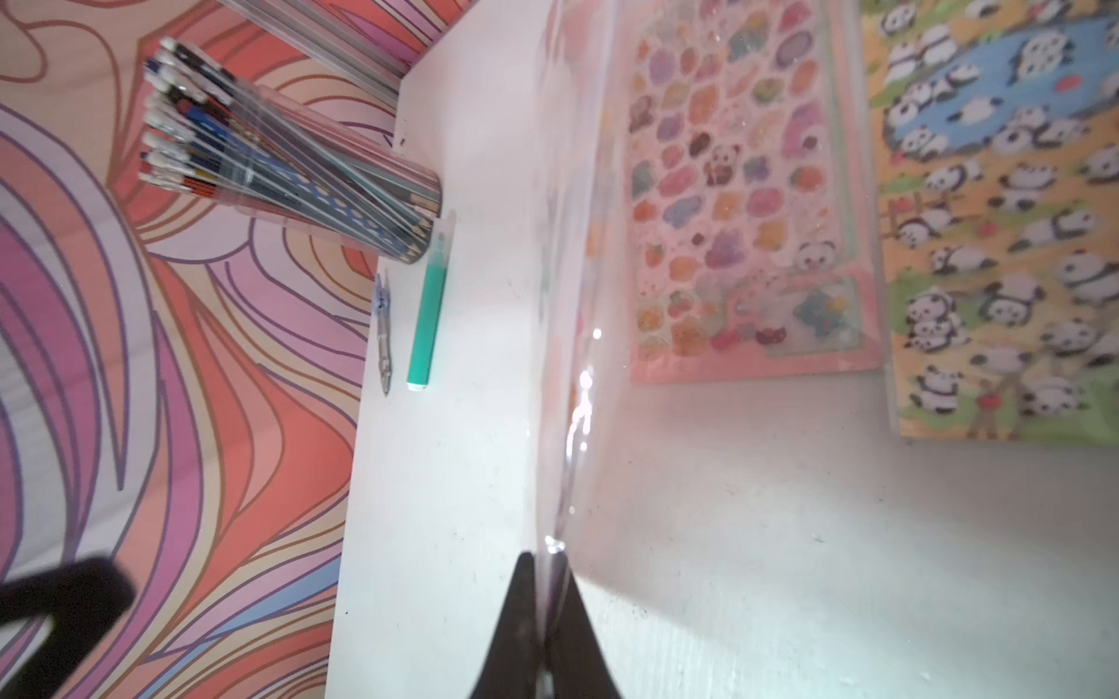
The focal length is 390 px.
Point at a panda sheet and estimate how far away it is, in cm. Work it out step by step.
Location: (752, 214)
Edge pixels: (630, 192), (870, 185)
Span in pixels = √((870 − 630)² + (192 − 185)²) = 240 px
True span ≈ 9.9 cm
Depth = focal length × true span ÷ span in pixels = 390 × 9.9 ÷ 240 = 16.1 cm
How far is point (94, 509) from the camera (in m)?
0.323
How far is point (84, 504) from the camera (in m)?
0.319
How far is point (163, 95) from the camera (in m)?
0.226
